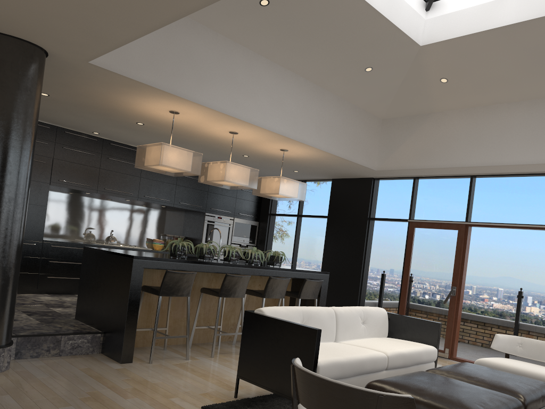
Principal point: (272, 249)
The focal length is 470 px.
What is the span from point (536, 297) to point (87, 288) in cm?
701

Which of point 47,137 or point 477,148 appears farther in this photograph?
point 47,137

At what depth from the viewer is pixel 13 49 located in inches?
149

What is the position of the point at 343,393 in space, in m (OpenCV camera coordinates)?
(0.35, 0.71, 2.31)

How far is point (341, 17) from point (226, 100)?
4.98 ft

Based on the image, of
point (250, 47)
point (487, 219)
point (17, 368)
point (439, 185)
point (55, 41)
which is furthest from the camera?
point (439, 185)

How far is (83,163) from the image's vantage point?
7275 mm

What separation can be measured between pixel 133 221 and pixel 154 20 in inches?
231

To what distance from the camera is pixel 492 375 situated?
3859mm

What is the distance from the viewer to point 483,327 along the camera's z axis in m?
8.43

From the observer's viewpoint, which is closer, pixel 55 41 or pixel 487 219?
pixel 55 41

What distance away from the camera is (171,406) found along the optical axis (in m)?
3.61

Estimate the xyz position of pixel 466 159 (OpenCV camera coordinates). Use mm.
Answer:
(2657, -1233, 6435)

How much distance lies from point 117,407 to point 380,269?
543 centimetres

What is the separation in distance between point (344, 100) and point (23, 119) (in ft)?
14.2

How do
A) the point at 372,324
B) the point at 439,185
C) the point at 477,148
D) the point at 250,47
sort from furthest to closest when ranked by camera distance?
the point at 439,185 > the point at 477,148 > the point at 250,47 > the point at 372,324

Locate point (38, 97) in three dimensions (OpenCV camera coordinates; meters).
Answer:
(-1.99, -1.29, 3.98)

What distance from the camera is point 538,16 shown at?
4723 mm

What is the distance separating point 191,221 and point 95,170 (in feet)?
7.60

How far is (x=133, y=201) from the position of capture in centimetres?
835

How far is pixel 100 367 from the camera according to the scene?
14.4 feet

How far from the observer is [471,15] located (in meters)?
5.19

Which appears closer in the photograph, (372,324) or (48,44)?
(48,44)
